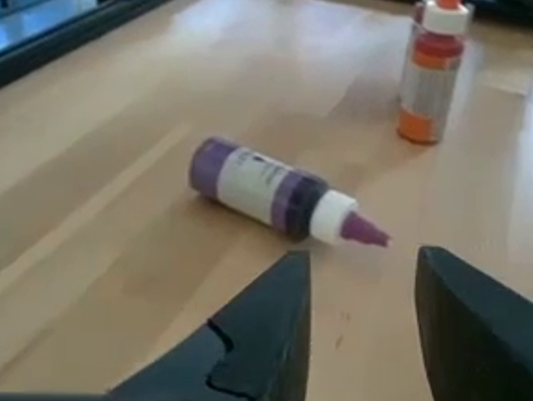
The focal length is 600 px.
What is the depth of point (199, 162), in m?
0.34
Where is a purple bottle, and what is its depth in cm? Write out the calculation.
Pixel: (283, 197)
Opposite edges: (196, 154), (382, 245)
Size in the image = sqrt((382 - 196)^2 + (245 - 154)^2) = 207 px
Physical size: about 11.8 cm
Distance from the camera = focal length * physical size / size in the image = 600 * 11.8 / 207 = 34.2 cm
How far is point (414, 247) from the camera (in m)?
0.33
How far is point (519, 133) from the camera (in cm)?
45.6
